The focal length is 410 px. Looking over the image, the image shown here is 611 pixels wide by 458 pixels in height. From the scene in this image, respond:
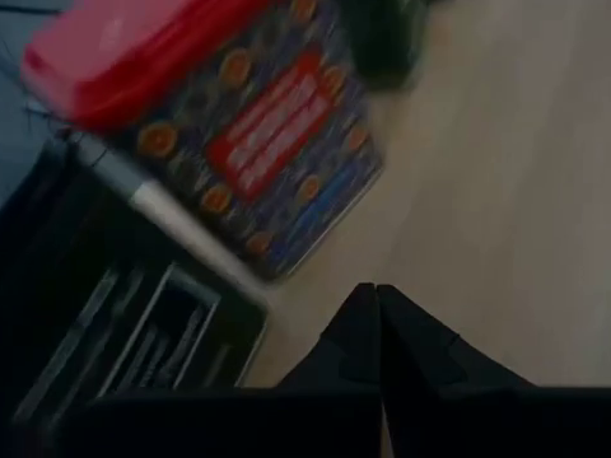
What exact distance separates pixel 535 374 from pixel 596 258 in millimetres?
36

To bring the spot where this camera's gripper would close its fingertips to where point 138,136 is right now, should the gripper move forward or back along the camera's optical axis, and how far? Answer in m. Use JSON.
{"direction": "back", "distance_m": 0.021}

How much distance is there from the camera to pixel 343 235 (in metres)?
0.137

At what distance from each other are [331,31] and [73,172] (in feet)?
0.224

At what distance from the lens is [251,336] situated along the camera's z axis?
0.123 metres

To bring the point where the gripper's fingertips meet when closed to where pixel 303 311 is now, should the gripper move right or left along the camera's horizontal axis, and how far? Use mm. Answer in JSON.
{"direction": "left", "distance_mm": 20}

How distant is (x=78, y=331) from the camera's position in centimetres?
8.9

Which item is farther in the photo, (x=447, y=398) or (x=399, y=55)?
(x=399, y=55)

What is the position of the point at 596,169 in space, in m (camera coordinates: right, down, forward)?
(0.088, -0.018, 0.116)

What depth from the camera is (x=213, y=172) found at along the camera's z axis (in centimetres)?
10.2

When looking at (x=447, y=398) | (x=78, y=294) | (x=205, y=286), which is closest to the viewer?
(x=447, y=398)

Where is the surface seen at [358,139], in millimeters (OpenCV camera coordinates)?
(17, -28, 130)

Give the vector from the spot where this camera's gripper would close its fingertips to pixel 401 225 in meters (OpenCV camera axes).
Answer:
(0.011, -0.021, 0.023)

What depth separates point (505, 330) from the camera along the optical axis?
10.3 centimetres

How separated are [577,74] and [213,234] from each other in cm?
13.4

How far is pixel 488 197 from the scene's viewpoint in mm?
125

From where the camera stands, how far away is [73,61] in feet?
0.284

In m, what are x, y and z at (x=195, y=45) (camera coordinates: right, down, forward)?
(-0.022, -0.037, 0.086)

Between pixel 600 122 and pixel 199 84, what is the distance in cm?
12.2

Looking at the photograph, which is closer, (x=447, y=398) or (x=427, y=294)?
(x=447, y=398)

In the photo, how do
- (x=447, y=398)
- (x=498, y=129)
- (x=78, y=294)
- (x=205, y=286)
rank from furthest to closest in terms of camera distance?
1. (x=498, y=129)
2. (x=205, y=286)
3. (x=78, y=294)
4. (x=447, y=398)

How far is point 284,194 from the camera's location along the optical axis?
0.120 meters

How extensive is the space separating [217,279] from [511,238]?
8.4 cm

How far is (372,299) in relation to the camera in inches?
3.65

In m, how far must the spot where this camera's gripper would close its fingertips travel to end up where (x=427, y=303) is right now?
0.017

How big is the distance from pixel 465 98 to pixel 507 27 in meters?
0.041
